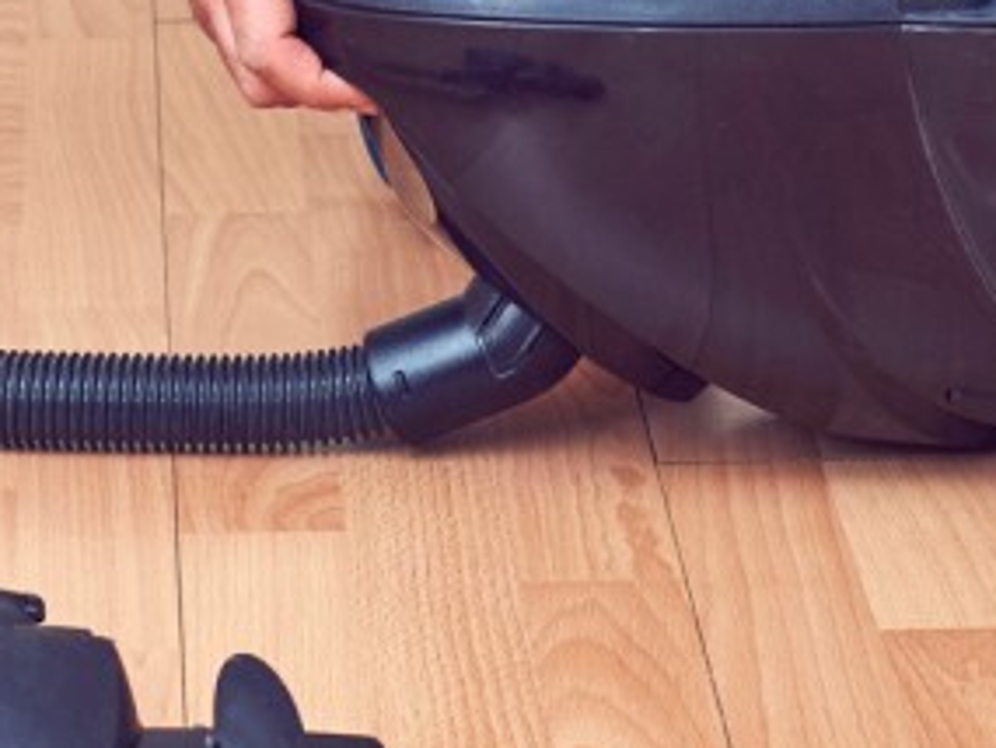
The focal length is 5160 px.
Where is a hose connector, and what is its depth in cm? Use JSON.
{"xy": [463, 361], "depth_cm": 209.6}
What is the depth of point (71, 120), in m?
2.48
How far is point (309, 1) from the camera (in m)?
1.99
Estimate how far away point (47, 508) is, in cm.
210.1
